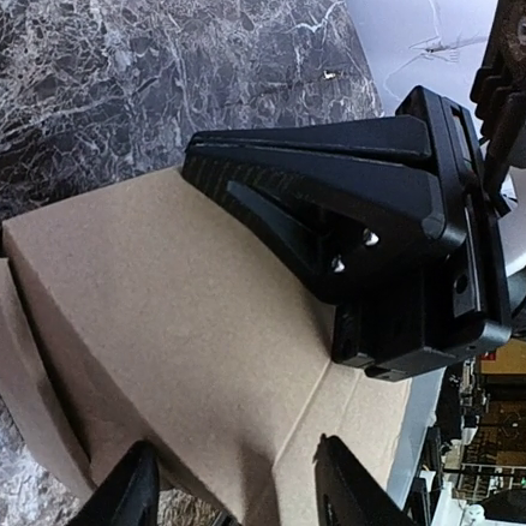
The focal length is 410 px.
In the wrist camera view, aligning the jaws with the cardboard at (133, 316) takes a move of 26mm left and 30mm up.
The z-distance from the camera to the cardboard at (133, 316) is 98mm.
